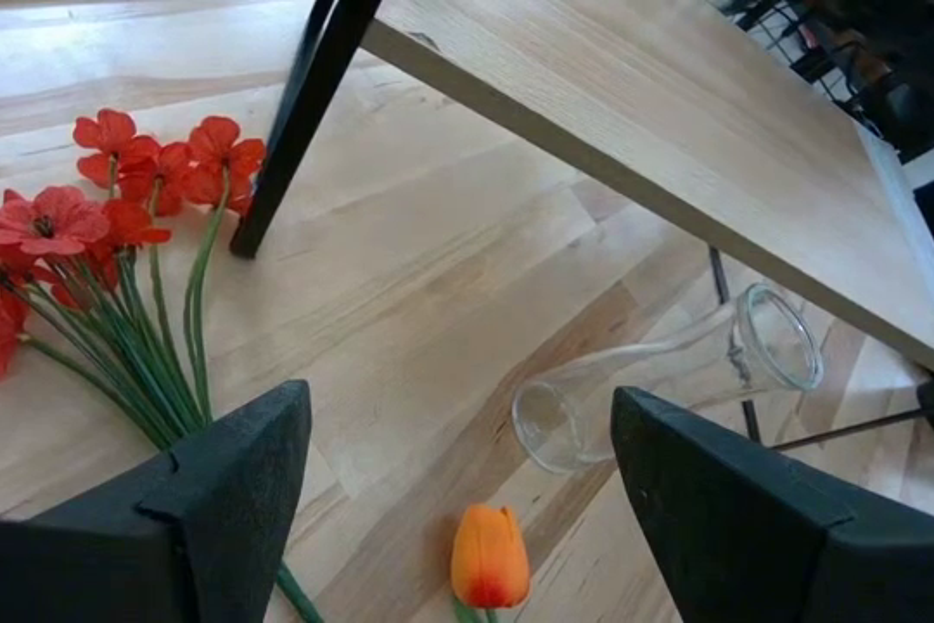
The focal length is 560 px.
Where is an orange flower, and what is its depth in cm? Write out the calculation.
Location: (106, 135)
Edges: (87, 118), (122, 165)
Span in pixels = √((122 − 87)² + (165 − 118)²) = 59 px
True span ≈ 2.6 cm
Depth = focal length × true span / span in pixels = 560 × 2.6 / 59 = 24.7 cm
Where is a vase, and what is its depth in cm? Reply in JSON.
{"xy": [744, 353], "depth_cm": 23.5}
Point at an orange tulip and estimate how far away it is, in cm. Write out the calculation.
Location: (490, 570)
Edges: (452, 557), (526, 557)
Span in pixels = 526 − 452 = 74 px
True span ≈ 3.4 cm
Depth = focal length × true span / span in pixels = 560 × 3.4 / 74 = 25.7 cm
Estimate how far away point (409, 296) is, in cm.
32.4
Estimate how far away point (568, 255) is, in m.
0.410
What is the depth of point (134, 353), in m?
0.225
